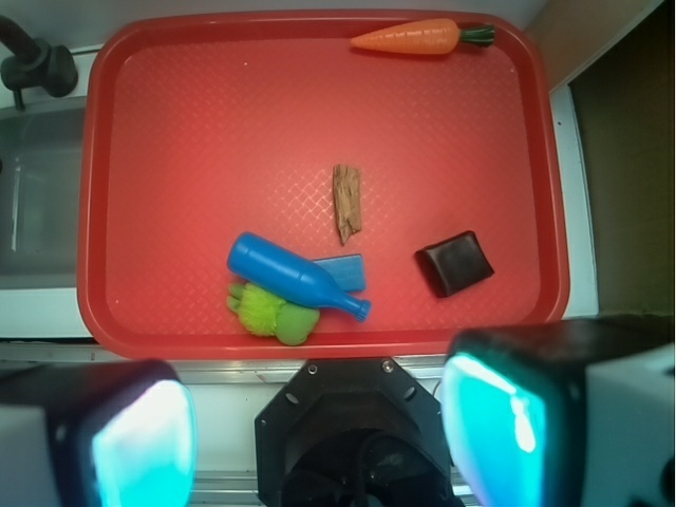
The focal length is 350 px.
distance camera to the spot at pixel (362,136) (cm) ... 31
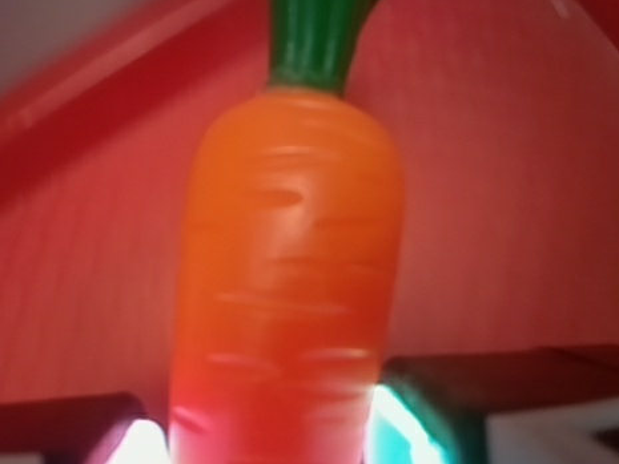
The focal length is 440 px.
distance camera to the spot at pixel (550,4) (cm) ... 12
